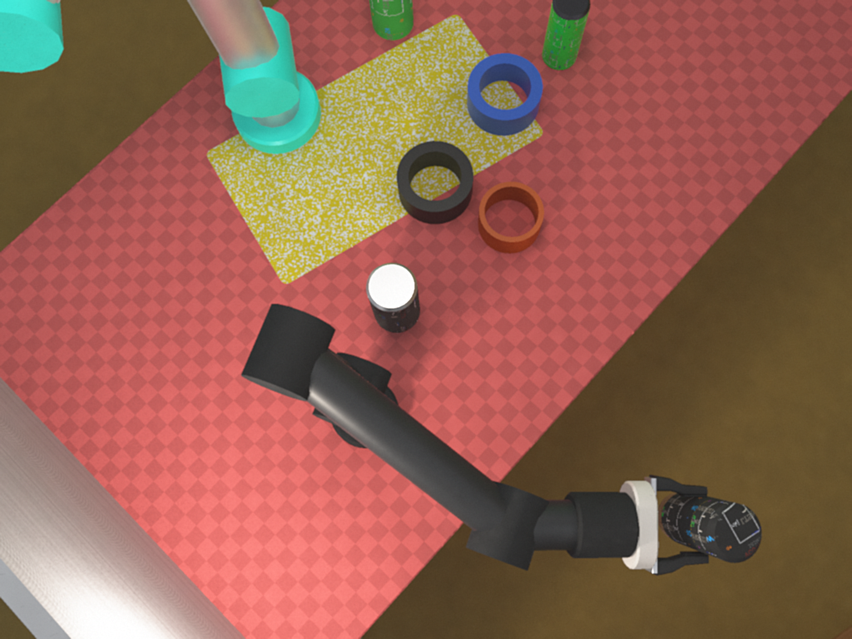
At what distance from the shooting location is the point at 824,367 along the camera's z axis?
1.79 meters

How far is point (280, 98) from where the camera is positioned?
1093 millimetres

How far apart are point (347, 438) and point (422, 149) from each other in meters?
0.42

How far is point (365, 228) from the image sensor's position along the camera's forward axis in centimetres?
118.7

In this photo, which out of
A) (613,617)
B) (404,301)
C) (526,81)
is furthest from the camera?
(613,617)

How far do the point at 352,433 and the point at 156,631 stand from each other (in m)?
0.29

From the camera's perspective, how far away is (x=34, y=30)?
79.0 centimetres

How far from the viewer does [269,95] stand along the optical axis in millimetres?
1081

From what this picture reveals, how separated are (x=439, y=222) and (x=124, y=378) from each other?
500 mm

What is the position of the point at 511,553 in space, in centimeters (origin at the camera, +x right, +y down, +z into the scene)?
(8.9, 24.5, 84.7)

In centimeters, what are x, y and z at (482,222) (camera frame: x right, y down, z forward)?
(7.9, -13.6, 113.4)

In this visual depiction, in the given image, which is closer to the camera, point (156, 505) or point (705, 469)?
point (156, 505)

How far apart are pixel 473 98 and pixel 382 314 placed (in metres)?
0.36

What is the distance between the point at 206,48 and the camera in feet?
6.68

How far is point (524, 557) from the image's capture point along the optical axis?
0.85 m

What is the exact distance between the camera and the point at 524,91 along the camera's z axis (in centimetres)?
123.6

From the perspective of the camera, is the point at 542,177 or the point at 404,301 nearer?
the point at 404,301
